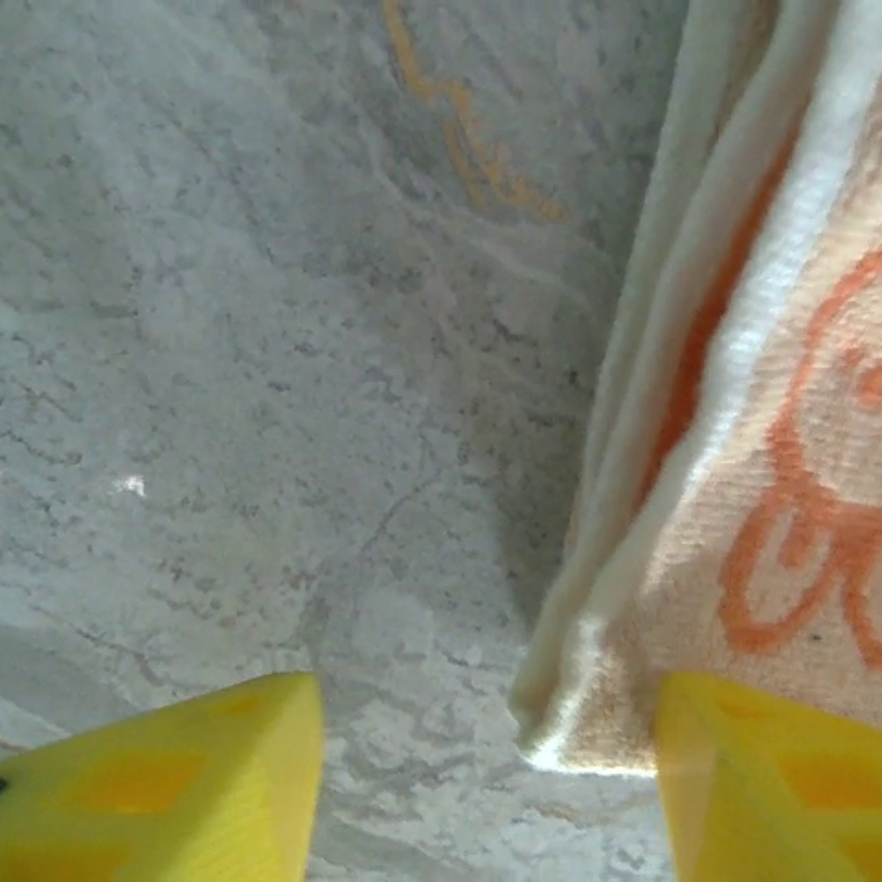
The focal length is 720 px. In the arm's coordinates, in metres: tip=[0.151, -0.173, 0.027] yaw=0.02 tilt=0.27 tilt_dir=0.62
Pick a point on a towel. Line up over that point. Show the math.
Towel: at (813, 519)
Spot straight below the gripper: (462, 640)
Error right in the image: about 0.047 m
Error up in the image: about 0.021 m
Image right, in the arm's axes = (cos(yaw), sin(yaw)) = (cos(0.02), sin(0.02)) = (1.000, 0.020)
Image up, in the arm's axes = (-sin(yaw), cos(yaw)) = (-0.020, 1.000)
Move = error right * image right + error up * image up = 0.047 * (1.000, 0.020) + 0.021 * (-0.020, 1.000) = (0.047, 0.022) m
Goal = tip + move = (0.151, -0.173) + (0.047, 0.022) = (0.198, -0.151) m
Length of the move = sqrt(0.047^2 + 0.022^2) = 0.052 m
Lined up to begin with (within 0.02 m)? 0.052 >= 0.02, so no
